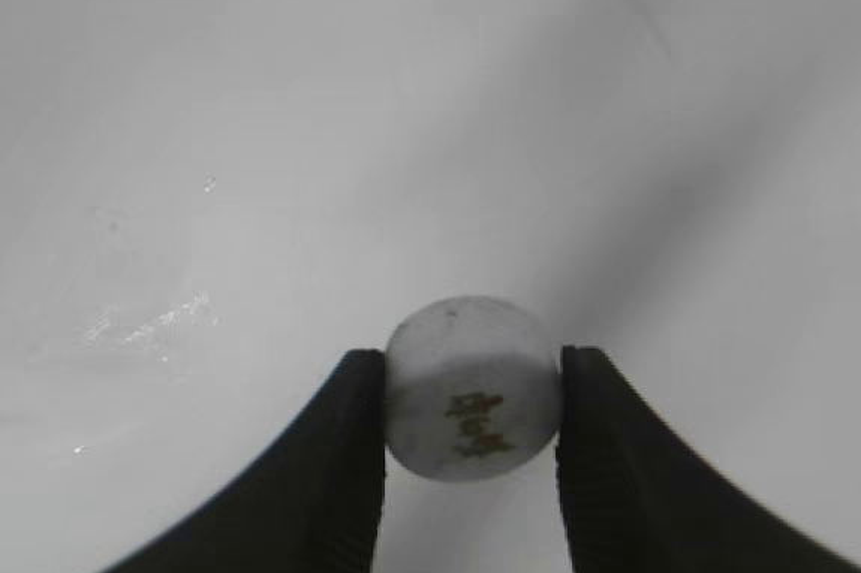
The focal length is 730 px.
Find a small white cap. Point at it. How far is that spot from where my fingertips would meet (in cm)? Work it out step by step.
Where the fingertips would meet: at (475, 404), depth ≈ 12.1 cm
Small white cap: at (475, 388), depth ≈ 10.3 cm
Ahead = object depth - fingertip depth = 10.3 - 12.1 = -1.8 cm
Right of the fingertips ≈ 0.0 cm
Down from the fingertips ≈ -0.6 cm
Total distance = √(ahead² + right² + down²) = √((-1.8)² + 0.0² + (-0.6)²) = 1.9 cm
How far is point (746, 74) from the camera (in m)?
0.32
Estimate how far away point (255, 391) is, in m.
0.31
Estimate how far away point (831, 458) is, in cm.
34.4
